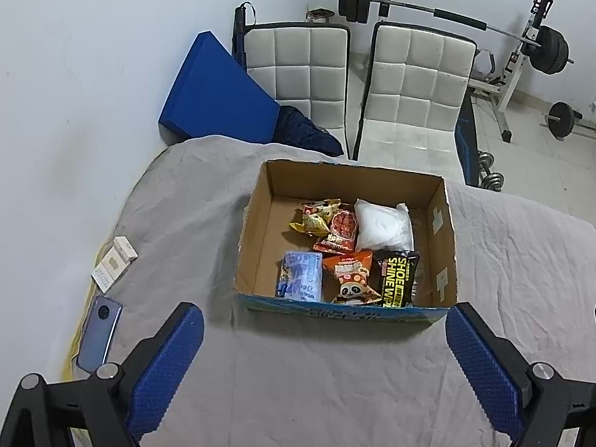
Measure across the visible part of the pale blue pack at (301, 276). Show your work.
Physical size ≈ 7.7 cm
Edges: (279, 275), (322, 277)
Apparent size = √((322 - 279)² + (277 - 275)²) = 43 px
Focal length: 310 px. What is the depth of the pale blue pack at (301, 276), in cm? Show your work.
Depth = focal length × physical size / apparent size = 310 × 7.7 / 43 = 55.5 cm
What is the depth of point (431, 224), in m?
0.589
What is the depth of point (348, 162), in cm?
70.1
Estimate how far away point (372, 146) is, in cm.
116.8
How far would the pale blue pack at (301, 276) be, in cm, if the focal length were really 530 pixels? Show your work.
Depth = focal length × physical size / apparent size = 530 × 7.7 / 43 = 94.9 cm
